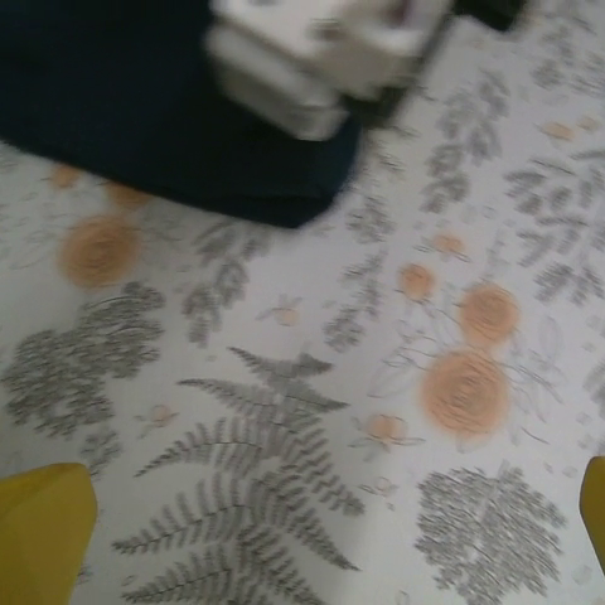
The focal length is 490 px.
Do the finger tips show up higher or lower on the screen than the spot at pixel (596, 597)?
higher
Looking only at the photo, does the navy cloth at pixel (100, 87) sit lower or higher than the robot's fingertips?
higher
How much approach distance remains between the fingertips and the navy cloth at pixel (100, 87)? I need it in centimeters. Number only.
23.4
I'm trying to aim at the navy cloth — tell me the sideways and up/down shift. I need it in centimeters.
left by 13.2, then up by 6.1
